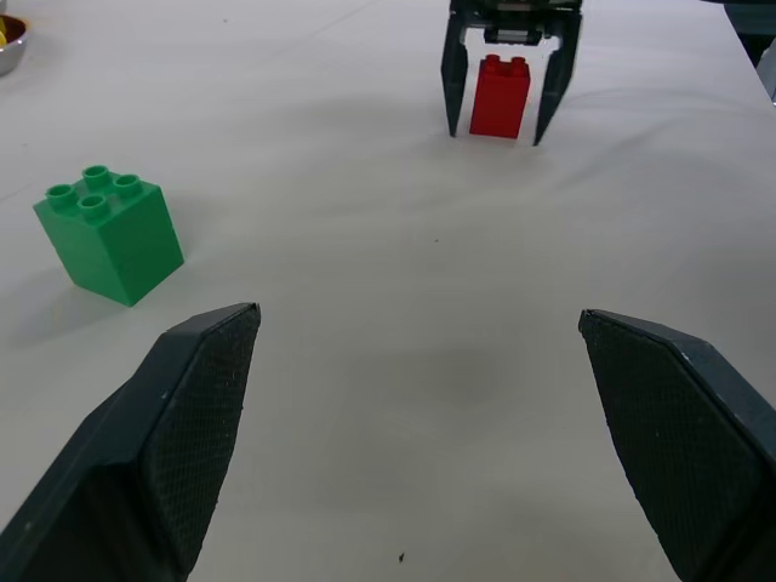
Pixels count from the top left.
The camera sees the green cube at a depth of 174 mm.
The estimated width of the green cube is 49 mm.
